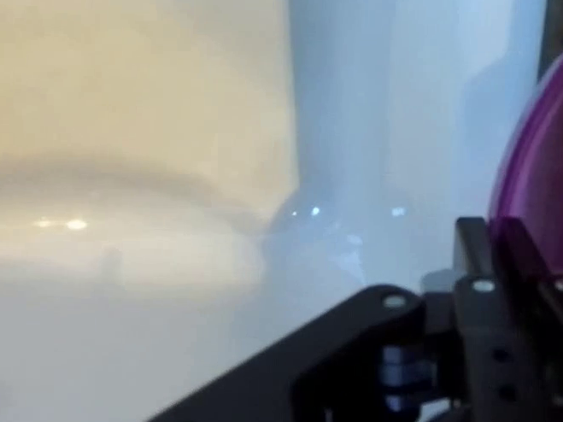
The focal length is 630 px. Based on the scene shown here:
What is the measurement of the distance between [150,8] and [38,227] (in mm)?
165

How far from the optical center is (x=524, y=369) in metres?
0.091

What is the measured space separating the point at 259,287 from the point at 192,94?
138mm

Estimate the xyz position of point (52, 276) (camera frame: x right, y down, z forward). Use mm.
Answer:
(-153, 44, 454)

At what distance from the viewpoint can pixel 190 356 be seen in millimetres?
480

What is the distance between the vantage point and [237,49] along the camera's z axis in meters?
0.383

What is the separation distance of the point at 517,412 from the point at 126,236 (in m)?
0.383

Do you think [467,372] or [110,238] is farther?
[110,238]

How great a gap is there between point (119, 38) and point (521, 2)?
10.04 inches

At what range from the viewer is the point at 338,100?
0.393 meters

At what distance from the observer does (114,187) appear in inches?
16.73

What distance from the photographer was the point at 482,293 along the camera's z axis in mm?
121

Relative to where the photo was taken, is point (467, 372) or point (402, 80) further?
point (402, 80)

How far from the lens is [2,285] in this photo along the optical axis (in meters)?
0.457

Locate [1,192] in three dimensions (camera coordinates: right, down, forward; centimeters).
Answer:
(-17.5, -1.2, 42.7)

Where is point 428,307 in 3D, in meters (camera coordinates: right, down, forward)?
(0.030, 0.020, 0.126)

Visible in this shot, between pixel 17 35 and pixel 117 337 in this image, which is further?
pixel 117 337

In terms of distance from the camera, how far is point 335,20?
0.371m

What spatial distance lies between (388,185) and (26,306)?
0.863 feet

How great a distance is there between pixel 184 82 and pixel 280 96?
58 mm

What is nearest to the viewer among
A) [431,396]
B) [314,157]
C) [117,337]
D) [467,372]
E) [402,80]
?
[467,372]

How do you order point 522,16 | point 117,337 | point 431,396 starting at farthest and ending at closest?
1. point 117,337
2. point 522,16
3. point 431,396

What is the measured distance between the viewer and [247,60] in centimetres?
38.5
